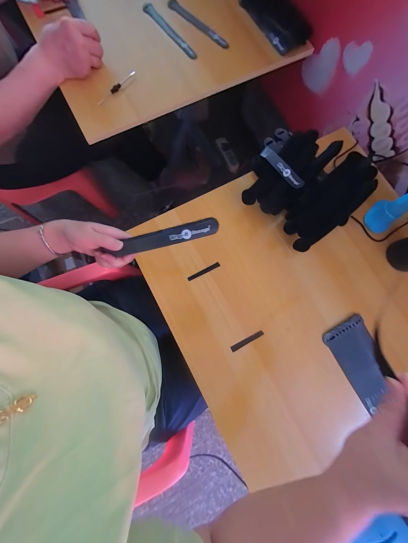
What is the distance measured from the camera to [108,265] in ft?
1.04

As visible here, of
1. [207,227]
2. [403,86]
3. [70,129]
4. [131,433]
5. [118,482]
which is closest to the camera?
[118,482]

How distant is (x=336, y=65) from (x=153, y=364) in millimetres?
852

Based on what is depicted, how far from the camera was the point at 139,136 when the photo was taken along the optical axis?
873 mm

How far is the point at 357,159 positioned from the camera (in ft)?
1.35

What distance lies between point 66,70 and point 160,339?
0.65m

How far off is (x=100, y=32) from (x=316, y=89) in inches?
27.07

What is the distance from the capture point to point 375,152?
0.50 meters

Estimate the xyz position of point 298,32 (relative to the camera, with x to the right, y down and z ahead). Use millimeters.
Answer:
(291, -732, 597)

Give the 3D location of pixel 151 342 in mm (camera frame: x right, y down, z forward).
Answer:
(-113, 152, 418)

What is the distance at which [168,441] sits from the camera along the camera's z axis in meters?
0.43

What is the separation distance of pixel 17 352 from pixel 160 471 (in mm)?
361

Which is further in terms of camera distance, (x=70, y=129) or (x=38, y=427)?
(x=70, y=129)

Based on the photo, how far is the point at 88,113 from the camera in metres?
0.43

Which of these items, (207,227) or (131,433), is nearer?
(131,433)

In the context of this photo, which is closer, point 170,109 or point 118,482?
point 118,482

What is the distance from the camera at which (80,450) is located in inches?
6.86

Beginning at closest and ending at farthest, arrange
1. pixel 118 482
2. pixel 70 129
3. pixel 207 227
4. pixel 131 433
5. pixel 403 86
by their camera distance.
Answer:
pixel 118 482
pixel 131 433
pixel 207 227
pixel 403 86
pixel 70 129

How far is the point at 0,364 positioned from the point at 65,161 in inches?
24.85

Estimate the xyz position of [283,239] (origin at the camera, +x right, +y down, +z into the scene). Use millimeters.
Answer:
(198, -79, 486)

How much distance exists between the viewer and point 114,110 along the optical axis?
1.416 feet

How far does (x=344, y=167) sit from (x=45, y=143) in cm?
73.9

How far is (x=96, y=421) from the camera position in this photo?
0.19 m
